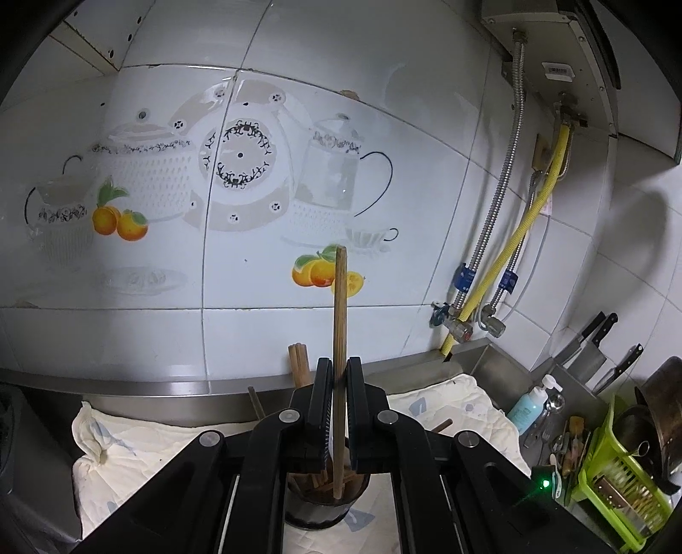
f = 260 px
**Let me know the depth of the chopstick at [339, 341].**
0.13 metres.

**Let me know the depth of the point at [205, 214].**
0.22 metres.

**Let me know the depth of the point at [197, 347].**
0.28 metres.

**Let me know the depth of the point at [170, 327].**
0.25 metres.

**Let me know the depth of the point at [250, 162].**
0.21 metres.

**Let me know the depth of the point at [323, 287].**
0.32 metres.

